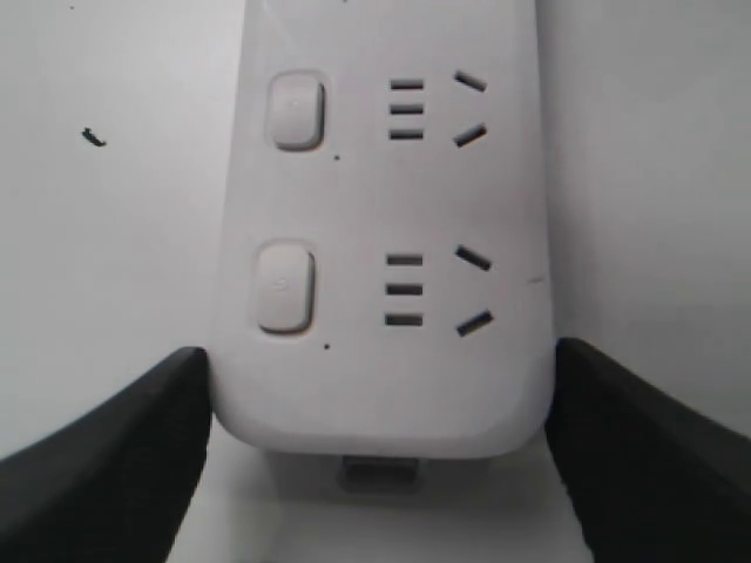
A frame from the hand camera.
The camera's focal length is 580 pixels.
fingertip move to the power strip seen at (380, 210)	left 0.0 cm / up 3.8 cm / forward 1.5 cm
